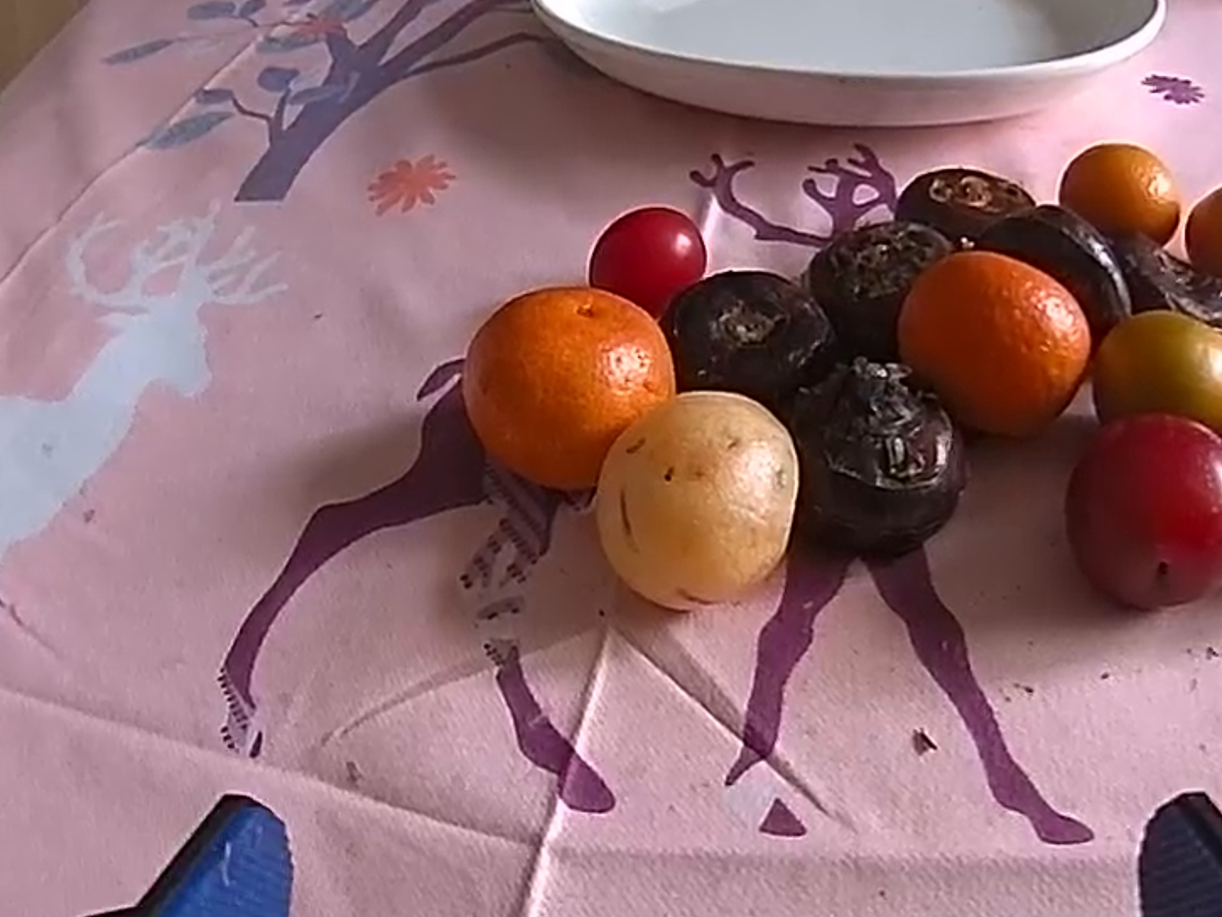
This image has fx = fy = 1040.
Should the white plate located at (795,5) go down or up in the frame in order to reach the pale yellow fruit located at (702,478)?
down
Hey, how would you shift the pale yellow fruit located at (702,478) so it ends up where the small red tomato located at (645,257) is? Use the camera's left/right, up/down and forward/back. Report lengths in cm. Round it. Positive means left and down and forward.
[+2, -6, +7]
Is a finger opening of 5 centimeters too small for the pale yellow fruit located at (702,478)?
Nope.
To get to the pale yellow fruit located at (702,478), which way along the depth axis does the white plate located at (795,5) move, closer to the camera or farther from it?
closer
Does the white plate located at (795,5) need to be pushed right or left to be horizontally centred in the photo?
left
